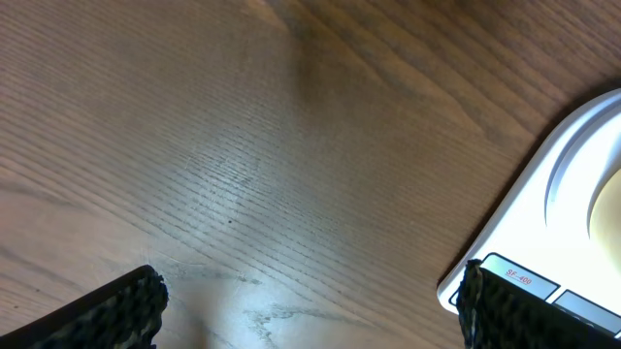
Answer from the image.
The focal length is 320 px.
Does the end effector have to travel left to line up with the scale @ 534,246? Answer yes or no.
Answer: no
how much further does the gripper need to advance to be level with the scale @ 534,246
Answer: About 11.3 cm, forward only.
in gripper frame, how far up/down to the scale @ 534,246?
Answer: It's 7.6 cm down in the gripper's frame.
